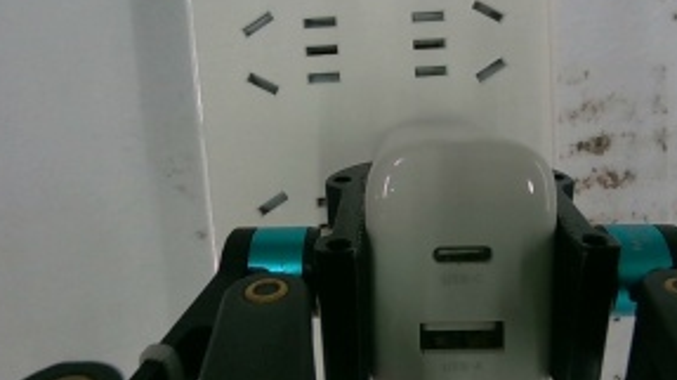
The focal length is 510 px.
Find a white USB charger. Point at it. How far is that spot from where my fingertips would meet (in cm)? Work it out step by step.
Where the fingertips would meet: pixel (431, 206), depth ≈ 11.2 cm
White USB charger: pixel (461, 293), depth ≈ 8.5 cm
Forward = object depth - fingertip depth = 8.5 - 11.2 = -2.7 cm
Right of the fingertips ≈ 0.3 cm
Down from the fingertips ≈ 1.3 cm
Total distance = sqrt(forward^2 + right^2 + down^2) = sqrt((-2.7)^2 + 0.3^2 + 1.3^2) = 3.0 cm
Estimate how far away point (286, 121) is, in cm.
12.1
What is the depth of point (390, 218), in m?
0.083
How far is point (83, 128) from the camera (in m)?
0.147
